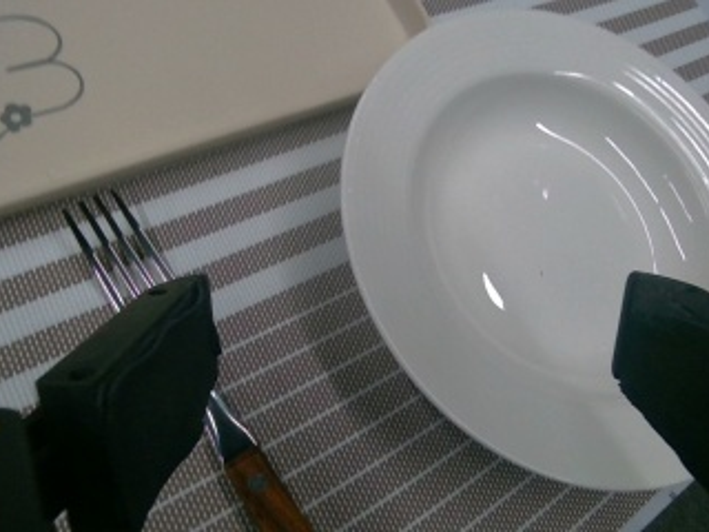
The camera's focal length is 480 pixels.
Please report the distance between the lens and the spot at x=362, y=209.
17.8 cm
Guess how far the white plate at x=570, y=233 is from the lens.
22.4 cm
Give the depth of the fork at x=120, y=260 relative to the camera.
18.6 cm
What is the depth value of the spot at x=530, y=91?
22.8 cm
